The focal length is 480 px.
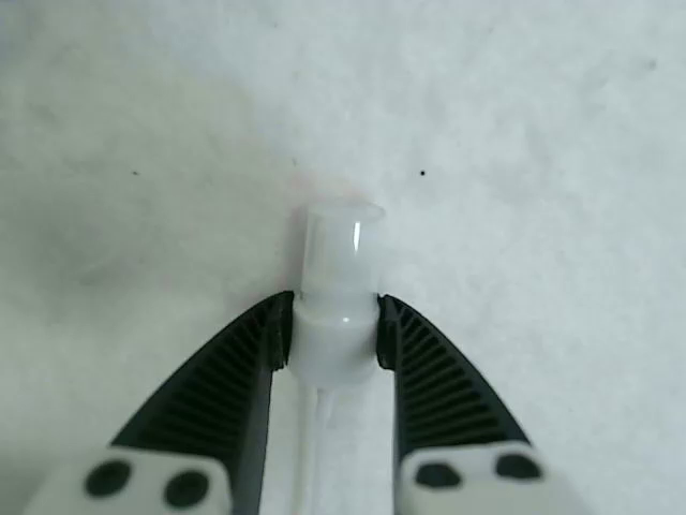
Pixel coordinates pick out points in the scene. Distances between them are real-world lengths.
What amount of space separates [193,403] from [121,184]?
7.1 cm

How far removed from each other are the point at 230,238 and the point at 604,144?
0.108m

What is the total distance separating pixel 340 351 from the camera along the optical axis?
5.25 inches

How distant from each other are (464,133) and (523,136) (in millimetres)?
16

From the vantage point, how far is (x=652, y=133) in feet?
0.434

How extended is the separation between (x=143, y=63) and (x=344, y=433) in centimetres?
12.8

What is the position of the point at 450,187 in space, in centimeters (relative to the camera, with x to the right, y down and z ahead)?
(2.8, -2.0, 13.7)

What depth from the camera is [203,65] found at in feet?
0.407

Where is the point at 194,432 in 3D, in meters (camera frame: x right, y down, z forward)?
(-0.029, 0.032, 0.088)

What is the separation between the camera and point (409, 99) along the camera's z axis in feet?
0.421

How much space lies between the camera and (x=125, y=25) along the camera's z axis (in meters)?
0.119

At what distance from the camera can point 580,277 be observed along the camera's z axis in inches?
5.81

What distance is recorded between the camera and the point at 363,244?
129mm

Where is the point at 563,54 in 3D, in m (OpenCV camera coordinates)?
(0.054, -0.052, 0.125)

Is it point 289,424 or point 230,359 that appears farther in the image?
point 289,424

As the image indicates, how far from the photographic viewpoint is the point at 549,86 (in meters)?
0.128

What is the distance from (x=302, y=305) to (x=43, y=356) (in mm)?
88

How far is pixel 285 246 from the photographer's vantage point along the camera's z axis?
143 mm

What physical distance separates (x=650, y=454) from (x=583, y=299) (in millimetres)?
70
